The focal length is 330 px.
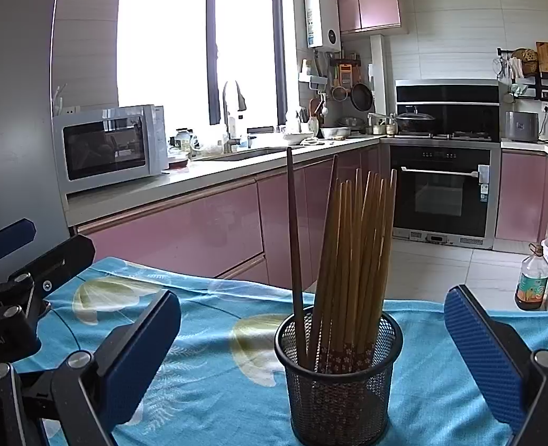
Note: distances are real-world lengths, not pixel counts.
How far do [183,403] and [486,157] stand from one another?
2.266 metres

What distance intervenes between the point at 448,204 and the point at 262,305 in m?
2.139

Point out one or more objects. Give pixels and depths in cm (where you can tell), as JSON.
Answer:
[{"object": "microwave", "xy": [110, 148], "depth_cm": 95.6}, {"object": "oven", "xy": [441, 193], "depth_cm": 213.4}, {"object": "black mesh holder", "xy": [339, 381]}, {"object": "blue floral tablecloth", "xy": [441, 434], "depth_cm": 20.0}]

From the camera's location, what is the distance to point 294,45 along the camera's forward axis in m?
2.283

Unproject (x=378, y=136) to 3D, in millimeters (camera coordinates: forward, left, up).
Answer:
(2306, -789, 649)

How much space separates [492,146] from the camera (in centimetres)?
178.4

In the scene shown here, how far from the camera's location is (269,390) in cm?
29.0

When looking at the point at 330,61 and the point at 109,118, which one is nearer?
the point at 109,118

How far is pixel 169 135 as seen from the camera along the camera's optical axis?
66.70 inches

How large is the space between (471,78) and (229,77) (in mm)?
1959

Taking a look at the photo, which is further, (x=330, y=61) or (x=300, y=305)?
(x=330, y=61)

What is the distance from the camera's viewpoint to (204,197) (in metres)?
1.078

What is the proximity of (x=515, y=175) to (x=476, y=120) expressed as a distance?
63.0cm

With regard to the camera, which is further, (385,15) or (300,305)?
(385,15)

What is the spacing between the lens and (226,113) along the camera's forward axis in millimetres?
1758

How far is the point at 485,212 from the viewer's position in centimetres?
195.3

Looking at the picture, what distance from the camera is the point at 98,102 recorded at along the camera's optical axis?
4.047 feet

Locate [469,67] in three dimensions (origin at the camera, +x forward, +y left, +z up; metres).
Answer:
(2.122, -1.608, 1.291)
